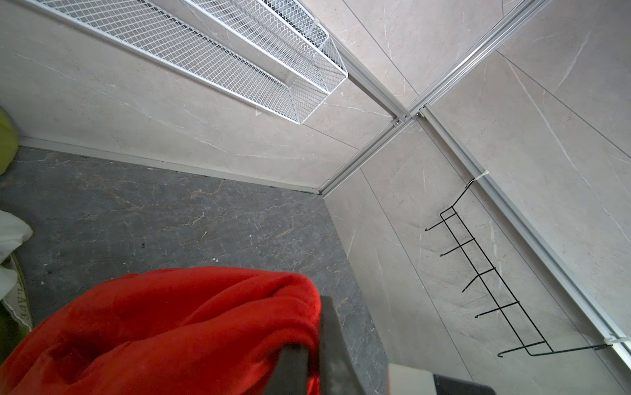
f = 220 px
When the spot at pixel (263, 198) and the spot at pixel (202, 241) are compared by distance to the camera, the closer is the spot at pixel (202, 241).
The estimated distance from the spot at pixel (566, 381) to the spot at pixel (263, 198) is 80.2 centimeters.
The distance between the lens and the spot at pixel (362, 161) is 84.6 centimeters.
